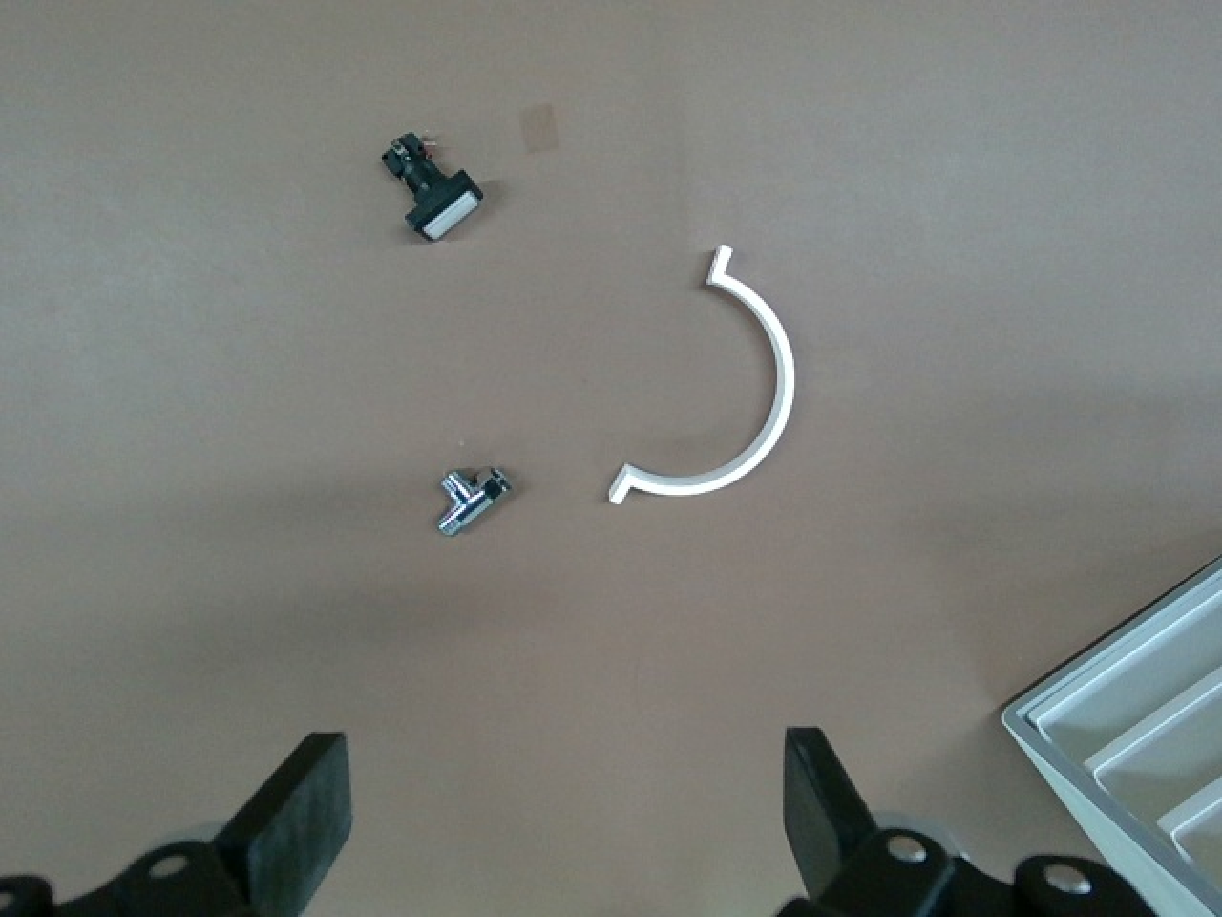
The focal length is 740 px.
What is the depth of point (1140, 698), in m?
0.563
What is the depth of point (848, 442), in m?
0.546
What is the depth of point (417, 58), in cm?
48.7
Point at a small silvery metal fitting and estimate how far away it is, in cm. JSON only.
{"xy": [468, 503], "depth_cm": 52.9}
